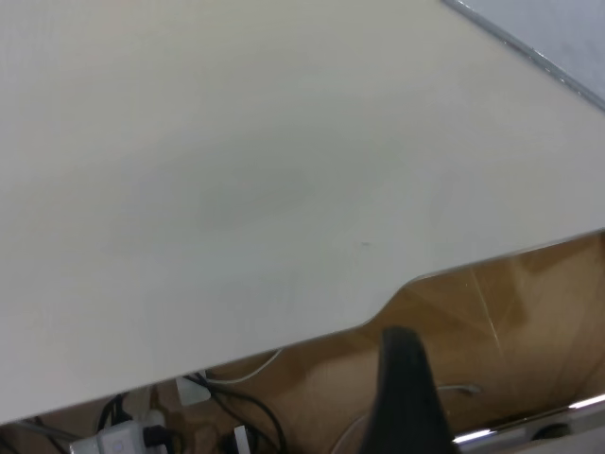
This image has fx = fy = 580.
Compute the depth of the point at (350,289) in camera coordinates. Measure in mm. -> Measured from the camera, the point at (350,289) is 446 millimeters away.
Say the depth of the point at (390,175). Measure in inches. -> Measured from the camera, the point at (390,175) is 18.6 inches away.
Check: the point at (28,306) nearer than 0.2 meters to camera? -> Nope
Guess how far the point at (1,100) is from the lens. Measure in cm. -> The point at (1,100) lies at roughly 48.0 centimeters from the camera.
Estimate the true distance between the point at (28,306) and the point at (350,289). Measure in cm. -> The distance separating the point at (28,306) and the point at (350,289) is roughly 24.3 centimeters.
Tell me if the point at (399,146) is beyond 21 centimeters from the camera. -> Yep
